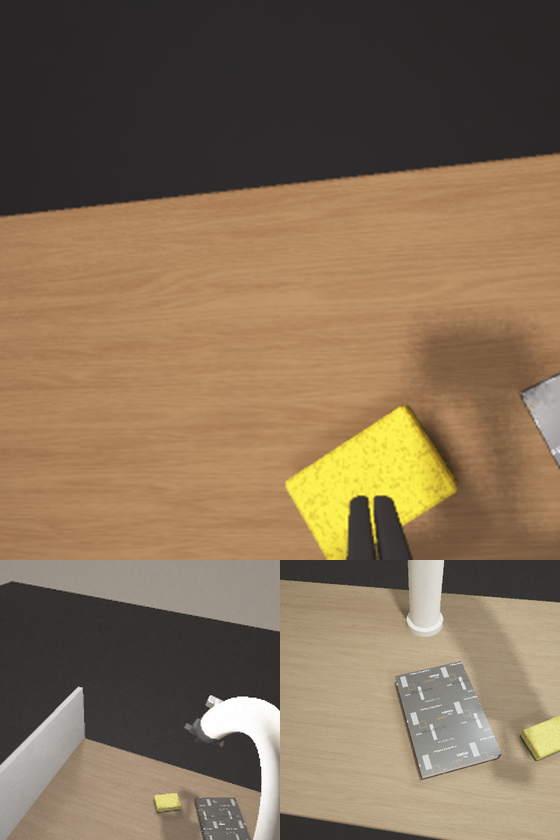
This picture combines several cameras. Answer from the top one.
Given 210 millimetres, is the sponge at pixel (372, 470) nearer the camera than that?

no

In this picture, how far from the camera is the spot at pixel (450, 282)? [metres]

approximately 0.414 metres

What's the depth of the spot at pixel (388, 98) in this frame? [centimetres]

approximately 135.4 centimetres

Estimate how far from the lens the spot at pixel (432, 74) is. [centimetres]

approximately 133.4 centimetres

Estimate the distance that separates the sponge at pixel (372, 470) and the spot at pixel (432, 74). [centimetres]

approximately 111.7 centimetres

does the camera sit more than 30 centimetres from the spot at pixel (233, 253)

yes

